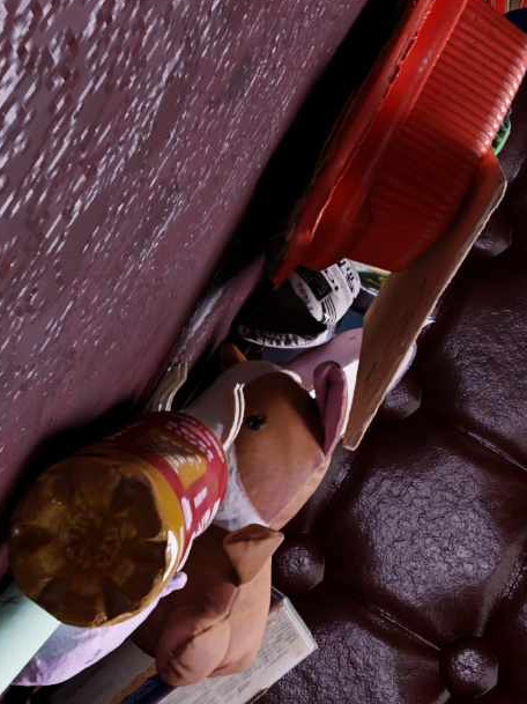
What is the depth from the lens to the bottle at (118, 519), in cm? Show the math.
Opposite edges: (185, 413), (44, 611)
Actual size parallel to the image plane ≈ 9.8 cm
Size in the image = √((185 - 44)² + (611 - 413)²) = 243 px
Focal length ≈ 1060 px
Depth = focal length · actual size / size in the image = 1060 · 9.8 / 243 = 42.7 cm
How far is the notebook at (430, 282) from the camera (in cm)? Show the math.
Opposite edges: (499, 167), (342, 445)
Actual size parallel to the image plane ≈ 17.4 cm
Size in the image = √((499 - 342)² + (445 - 167)²) = 319 px
Depth = focal length · actual size / size in the image = 1060 · 17.4 / 319 = 57.8 cm
